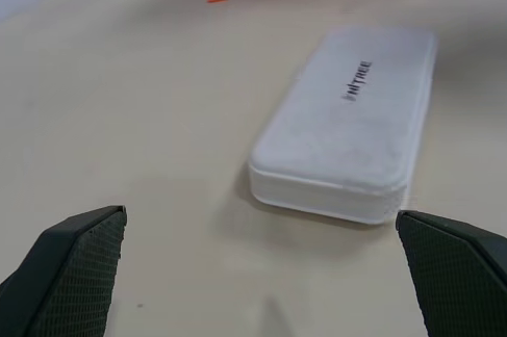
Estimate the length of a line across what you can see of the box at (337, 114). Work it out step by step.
Actual span ≈ 7.4 cm
Endpoints: (281, 103), (422, 132)
Span in pixels = √((422 − 281)² + (132 − 103)²) = 144 px
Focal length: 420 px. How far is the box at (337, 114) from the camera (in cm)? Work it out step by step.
Depth = focal length × actual span ÷ span in pixels = 420 × 7.4 ÷ 144 = 21.6 cm
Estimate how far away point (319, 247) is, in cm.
18.9
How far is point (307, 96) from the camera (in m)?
0.233
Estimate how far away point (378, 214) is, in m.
0.186
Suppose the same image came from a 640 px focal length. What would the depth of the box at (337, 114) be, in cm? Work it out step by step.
Depth = focal length × actual span ÷ span in pixels = 640 × 7.4 ÷ 144 = 32.9 cm
